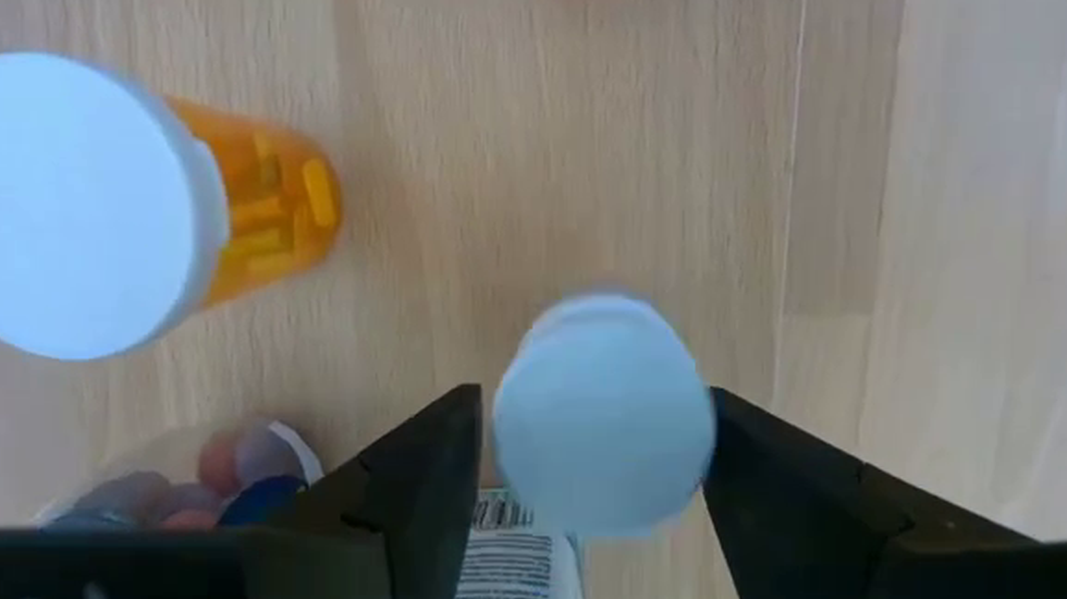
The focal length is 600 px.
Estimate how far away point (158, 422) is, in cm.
17.3
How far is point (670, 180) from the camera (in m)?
0.150
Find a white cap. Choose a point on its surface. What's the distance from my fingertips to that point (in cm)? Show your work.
Where the fingertips would meet: pixel (593, 417), depth ≈ 11.0 cm
White cap: pixel (85, 211), depth ≈ 9.0 cm
Forward = object depth - fingertip depth = 9.0 - 11.0 = -2.0 cm
Right of the fingertips ≈ -7.9 cm
Down from the fingertips ≈ -3.4 cm
Distance = sqrt(forward^2 + right^2 + down^2) = sqrt((-2.0)^2 + (-7.9)^2 + (-3.4)^2) = 8.8 cm
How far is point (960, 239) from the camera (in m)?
0.190
